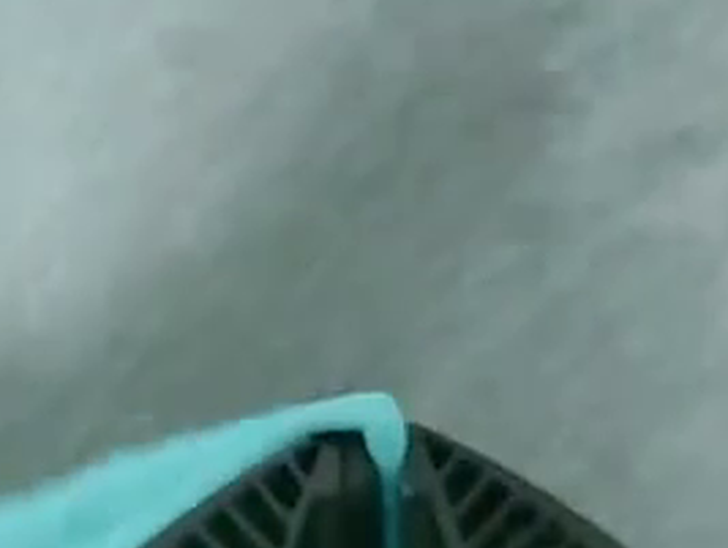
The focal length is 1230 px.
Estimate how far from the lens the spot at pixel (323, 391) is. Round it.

around 0.31 m

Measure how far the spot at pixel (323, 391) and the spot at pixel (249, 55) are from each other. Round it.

around 0.09 m

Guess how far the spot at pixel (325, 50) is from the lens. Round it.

around 0.33 m

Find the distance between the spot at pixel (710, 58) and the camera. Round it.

around 0.31 m

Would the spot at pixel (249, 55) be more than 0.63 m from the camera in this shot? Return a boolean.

false

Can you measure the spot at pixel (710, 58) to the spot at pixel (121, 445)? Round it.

around 0.18 m

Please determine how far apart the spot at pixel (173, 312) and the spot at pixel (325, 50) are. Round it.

around 0.08 m

